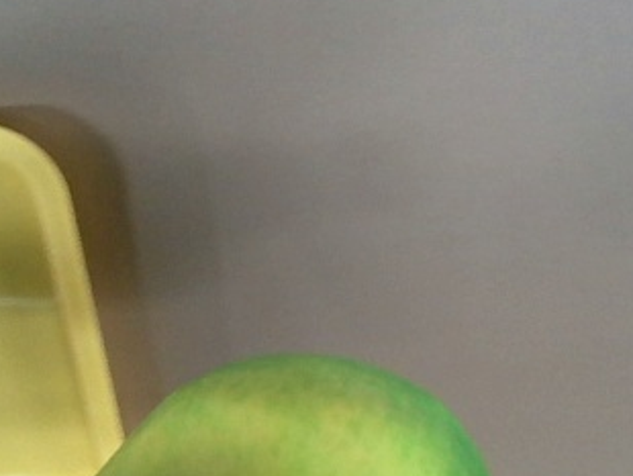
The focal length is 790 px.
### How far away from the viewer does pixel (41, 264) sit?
Estimated at 39.9 centimetres.

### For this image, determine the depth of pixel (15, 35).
Approximately 35.3 centimetres.

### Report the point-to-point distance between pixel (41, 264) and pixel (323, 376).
Just about 29.6 centimetres.

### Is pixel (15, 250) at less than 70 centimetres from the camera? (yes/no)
Yes

